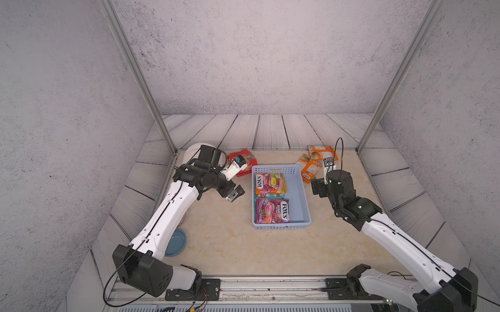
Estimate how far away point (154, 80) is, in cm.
93.2
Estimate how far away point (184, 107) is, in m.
1.047
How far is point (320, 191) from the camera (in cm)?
71.0
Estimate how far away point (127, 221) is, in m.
0.827
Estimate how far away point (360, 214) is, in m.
0.523
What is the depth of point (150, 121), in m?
1.033
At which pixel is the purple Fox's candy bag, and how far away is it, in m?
(267, 211), 0.883 m
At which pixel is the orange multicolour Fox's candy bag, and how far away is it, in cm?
(267, 184), 101.7 cm
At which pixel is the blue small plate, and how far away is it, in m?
(177, 245), 0.817 m
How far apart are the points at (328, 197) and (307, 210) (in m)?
0.249
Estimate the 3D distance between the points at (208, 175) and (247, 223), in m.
0.456
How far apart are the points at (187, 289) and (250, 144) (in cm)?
83.1
